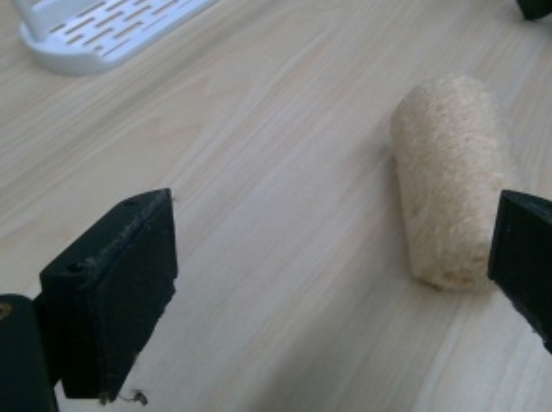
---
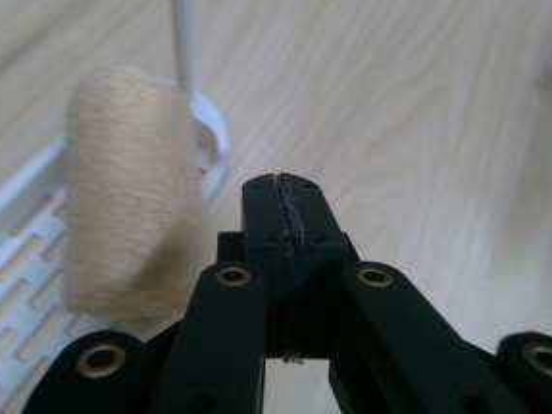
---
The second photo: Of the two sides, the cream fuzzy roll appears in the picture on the left.
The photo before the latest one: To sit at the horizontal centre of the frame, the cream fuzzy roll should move left.
